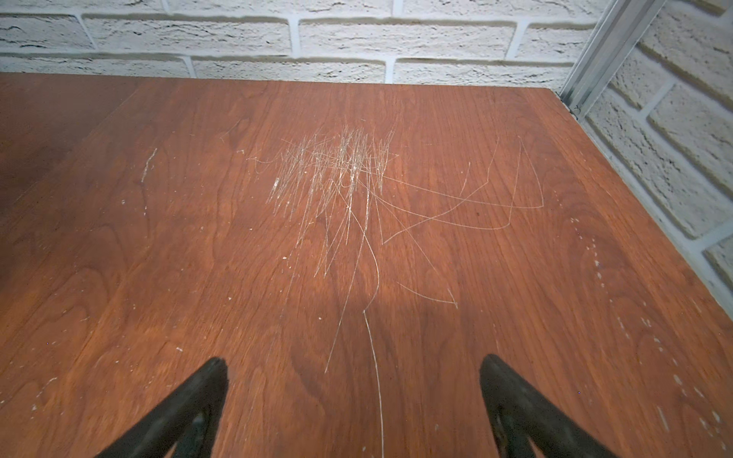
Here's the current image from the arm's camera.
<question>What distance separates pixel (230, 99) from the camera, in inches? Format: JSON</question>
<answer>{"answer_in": 13.0}</answer>
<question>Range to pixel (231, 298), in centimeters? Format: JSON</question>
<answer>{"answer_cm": 17.9}</answer>
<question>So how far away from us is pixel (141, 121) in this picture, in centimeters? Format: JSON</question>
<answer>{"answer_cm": 30.3}</answer>
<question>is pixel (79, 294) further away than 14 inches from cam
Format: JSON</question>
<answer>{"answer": false}</answer>
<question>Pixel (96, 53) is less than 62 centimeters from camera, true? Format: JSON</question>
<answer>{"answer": true}</answer>
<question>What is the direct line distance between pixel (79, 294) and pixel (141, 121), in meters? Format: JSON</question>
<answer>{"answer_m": 0.208}</answer>
